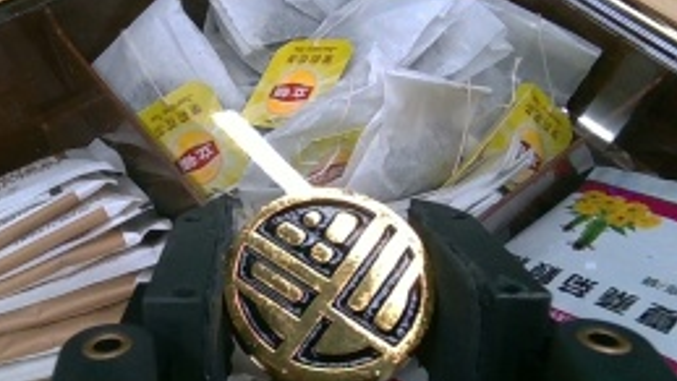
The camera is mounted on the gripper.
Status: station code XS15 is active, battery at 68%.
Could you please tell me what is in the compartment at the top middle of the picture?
Tea bags
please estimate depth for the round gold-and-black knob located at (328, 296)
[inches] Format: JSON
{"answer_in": 3.4}
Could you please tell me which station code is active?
XS15
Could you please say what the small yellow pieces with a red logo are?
Tea bag tags
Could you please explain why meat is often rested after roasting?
Resting lets the juices settle so that the meat stays moist when it is sliced.
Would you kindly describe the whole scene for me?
A dark compartmented box holds white tea bags with yellow tags, a stack of brown and white sachets, and a packet printed with yellow flowers. In front of them, a round gold and black object sits between two dark gripper jaws.
